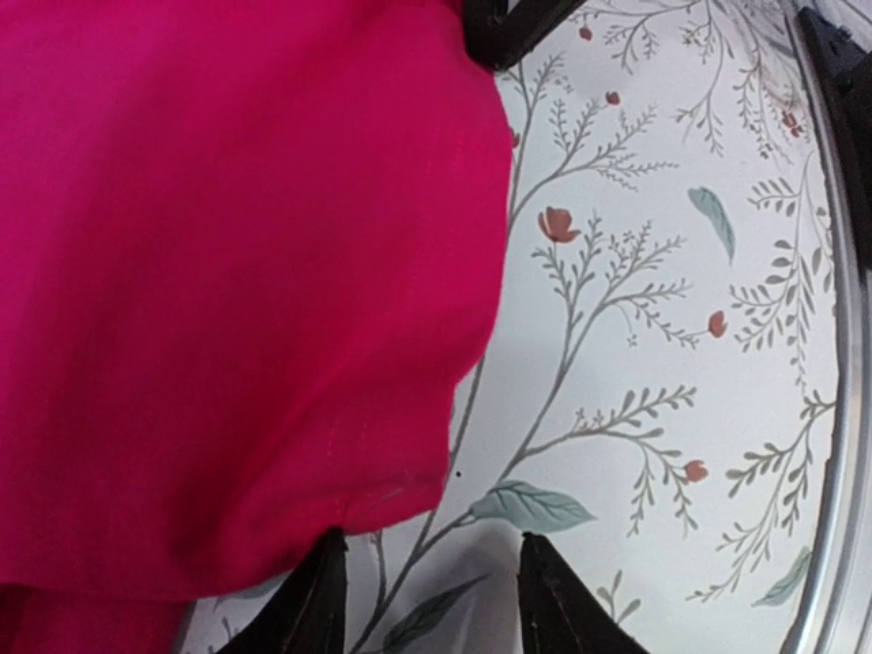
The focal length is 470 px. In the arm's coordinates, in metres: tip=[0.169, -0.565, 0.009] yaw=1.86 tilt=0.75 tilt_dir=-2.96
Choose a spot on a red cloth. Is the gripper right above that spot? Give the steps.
Red cloth: at (252, 198)
Spot straight below the gripper: (431, 552)
Gap right in the picture: about -0.045 m
Gap up in the picture: about 0.083 m
Picture right, in the arm's axes = (cos(yaw), sin(yaw)) = (cos(1.86), sin(1.86)) = (-0.285, 0.958)
Picture up, in the arm's axes = (-sin(yaw), cos(yaw)) = (-0.958, -0.285)
Move = gap right * picture right + gap up * picture up = -0.045 * (-0.285, 0.958) + 0.083 * (-0.958, -0.285) = (-0.067, -0.067) m
Target = tip + move = (0.169, -0.565) + (-0.067, -0.067) = (0.102, -0.632) m
Distance to move = sqrt((-0.067)^2 + (-0.067)^2) = 0.095 m
Lined up (within 0.02 m)? 0.095 >= 0.02, so no
